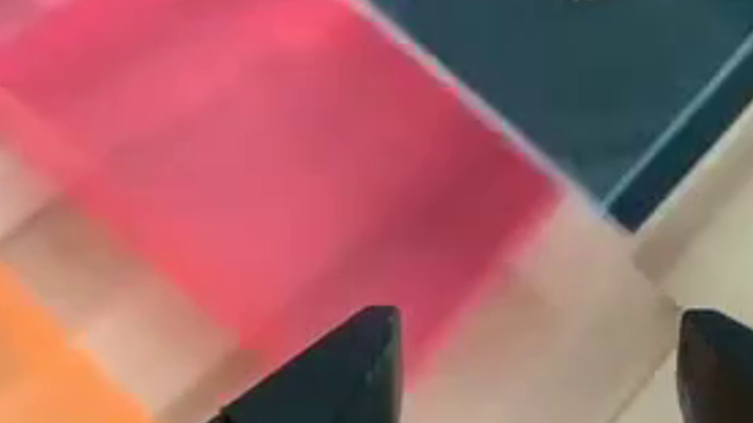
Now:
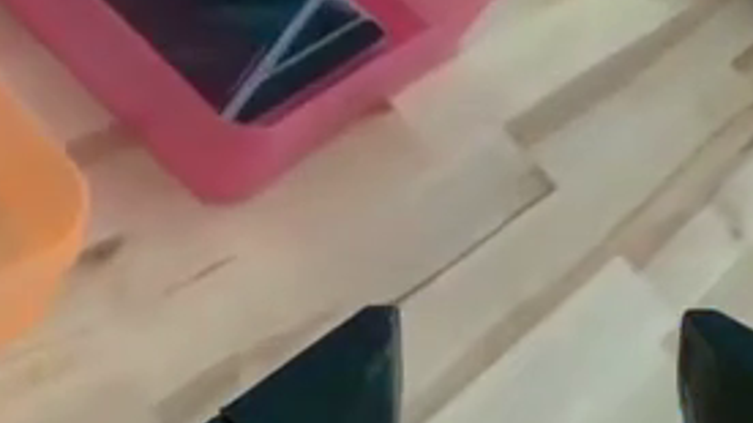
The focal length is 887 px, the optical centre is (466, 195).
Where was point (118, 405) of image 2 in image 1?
out of view
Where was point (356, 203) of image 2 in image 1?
[490, 384]
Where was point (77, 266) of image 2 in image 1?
out of view
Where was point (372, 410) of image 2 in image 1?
on the gripper
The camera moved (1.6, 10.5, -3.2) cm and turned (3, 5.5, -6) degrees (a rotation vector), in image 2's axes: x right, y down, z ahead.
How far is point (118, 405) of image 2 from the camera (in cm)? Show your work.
Same point in image 1: out of view, so can't triangulate
Estimated depth ~ 33.5 cm
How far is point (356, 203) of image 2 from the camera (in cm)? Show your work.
Same point in image 1: (490, 384)
Lens distortion: small
With the camera's turn undone = (490, 384) rotated by (-3, -5.5, 6) degrees = (382, 431)
Parallax in y = 431 - 203 = 228 px
Pixels from centre = 431 - 195 = 236 px
Depth = (focal length * move down - pixels from centre * move ahead) / parallax = (887 * 10.5 - 236 * (-3.2)) / 228 = (9313.5 - (-755.2)) / 228 = 10068.7 / 228 = 44.2 cm
